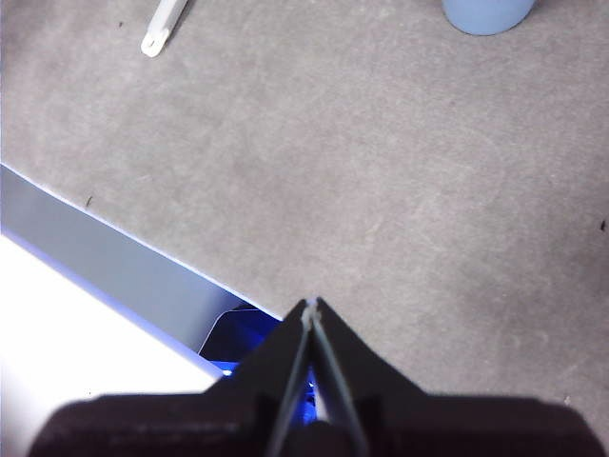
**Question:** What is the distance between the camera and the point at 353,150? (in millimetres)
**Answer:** Around 285 millimetres.

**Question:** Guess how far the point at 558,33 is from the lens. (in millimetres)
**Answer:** Around 263 millimetres.

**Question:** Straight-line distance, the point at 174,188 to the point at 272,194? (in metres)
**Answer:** Around 0.079 metres.

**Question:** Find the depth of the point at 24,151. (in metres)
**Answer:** Around 0.371 metres.

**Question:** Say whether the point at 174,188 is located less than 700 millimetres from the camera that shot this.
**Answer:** Yep.

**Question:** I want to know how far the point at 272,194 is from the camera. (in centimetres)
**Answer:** Around 29.5 centimetres.

